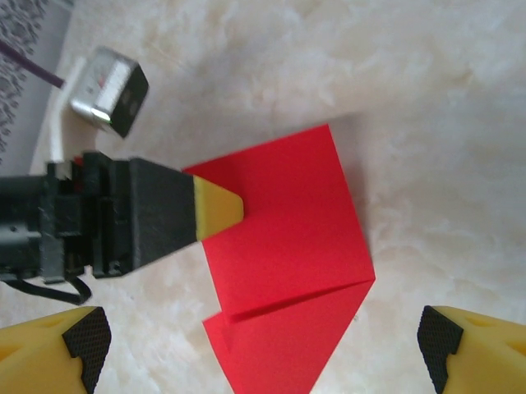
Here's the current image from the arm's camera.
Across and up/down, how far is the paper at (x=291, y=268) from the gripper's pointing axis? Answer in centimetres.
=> right by 1.7, down by 5.2
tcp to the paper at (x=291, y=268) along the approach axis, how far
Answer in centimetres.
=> 9.3
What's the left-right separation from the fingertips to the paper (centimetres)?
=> right by 1.7
